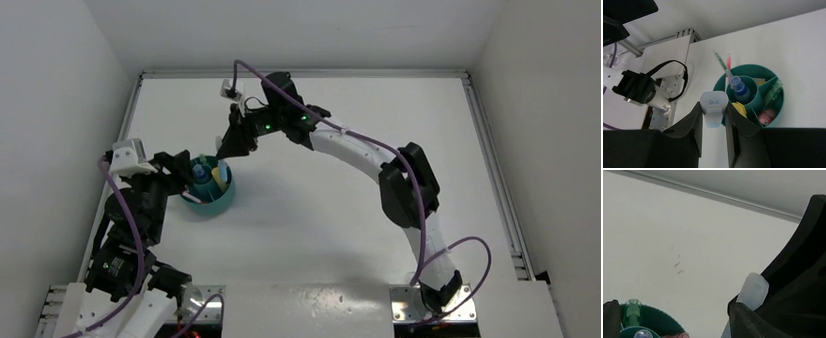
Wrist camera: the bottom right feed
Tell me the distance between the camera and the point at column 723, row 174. ~0.764 m
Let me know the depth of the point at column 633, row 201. ~0.634 m
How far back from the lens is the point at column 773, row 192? ~0.810 m
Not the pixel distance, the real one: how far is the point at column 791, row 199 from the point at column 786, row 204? ~0.017 m
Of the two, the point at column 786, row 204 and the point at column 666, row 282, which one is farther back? the point at column 786, row 204
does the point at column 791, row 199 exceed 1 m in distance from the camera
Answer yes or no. no
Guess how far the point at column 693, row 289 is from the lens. ~0.538 m
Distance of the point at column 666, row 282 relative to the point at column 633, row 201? ~0.209 m
